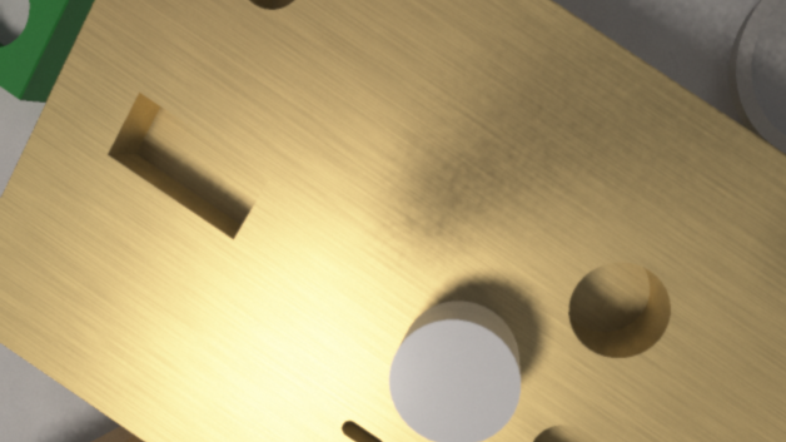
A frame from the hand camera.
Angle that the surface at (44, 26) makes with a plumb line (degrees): 89 deg
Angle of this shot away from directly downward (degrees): 11 deg
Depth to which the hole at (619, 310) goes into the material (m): 0.024 m
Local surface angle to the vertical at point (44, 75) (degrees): 0 deg
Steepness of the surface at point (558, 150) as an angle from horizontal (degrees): 0 deg
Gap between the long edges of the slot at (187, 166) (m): 0.019 m
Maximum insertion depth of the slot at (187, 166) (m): 0.014 m
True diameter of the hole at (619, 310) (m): 0.024 m
